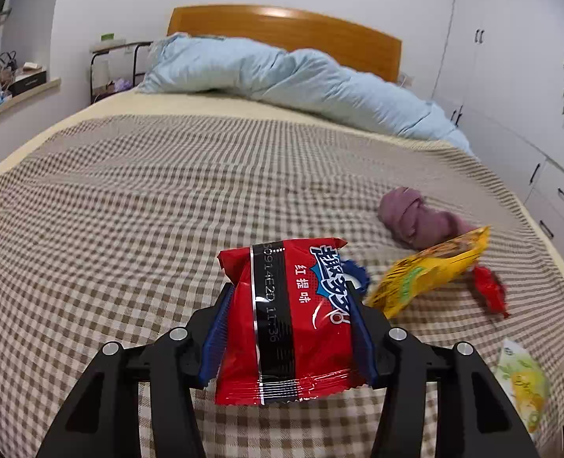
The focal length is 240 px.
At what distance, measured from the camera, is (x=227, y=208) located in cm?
27.8

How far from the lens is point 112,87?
114.3 cm

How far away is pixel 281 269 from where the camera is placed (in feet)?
0.344

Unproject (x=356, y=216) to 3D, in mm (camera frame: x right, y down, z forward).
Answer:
(98, -16, 306)

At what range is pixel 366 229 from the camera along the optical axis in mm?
286

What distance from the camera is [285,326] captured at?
9.1 cm

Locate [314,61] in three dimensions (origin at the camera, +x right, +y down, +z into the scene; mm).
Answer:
(99, -533, 633)

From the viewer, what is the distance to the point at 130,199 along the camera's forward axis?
0.261 m

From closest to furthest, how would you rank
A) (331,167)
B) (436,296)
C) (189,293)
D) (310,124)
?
1. (189,293)
2. (436,296)
3. (331,167)
4. (310,124)

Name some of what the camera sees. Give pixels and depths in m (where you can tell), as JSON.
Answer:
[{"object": "yellow wrapper", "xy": [427, 272], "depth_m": 0.155}, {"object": "checked bedspread", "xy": [140, 215], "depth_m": 0.245}, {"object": "red snack packet", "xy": [287, 319], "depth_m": 0.093}, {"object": "purple cloth", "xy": [414, 217], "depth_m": 0.262}, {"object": "green packet", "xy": [523, 384]}, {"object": "headboard", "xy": [285, 32], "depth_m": 1.286}]

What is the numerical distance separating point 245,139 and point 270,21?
58.56 inches

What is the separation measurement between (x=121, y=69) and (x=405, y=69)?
217.6 cm

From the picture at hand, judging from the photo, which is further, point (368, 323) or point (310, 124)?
point (310, 124)

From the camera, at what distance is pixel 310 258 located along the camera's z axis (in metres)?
0.109

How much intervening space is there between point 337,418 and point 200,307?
126mm

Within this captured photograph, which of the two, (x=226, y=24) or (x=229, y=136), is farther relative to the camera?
(x=226, y=24)

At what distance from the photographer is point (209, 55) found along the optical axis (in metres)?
0.755

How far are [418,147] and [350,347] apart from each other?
76.7 cm
